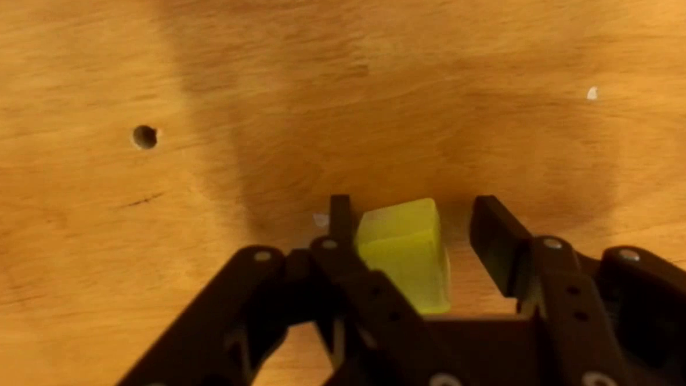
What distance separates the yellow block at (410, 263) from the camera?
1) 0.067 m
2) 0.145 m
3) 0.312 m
2

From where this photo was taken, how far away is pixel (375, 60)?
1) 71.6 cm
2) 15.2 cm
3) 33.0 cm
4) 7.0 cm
2

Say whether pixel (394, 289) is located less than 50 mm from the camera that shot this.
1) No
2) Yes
1

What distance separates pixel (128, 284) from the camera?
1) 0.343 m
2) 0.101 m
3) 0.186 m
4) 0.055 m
3

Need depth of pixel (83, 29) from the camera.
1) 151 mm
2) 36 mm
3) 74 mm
1

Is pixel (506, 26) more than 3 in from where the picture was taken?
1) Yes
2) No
1

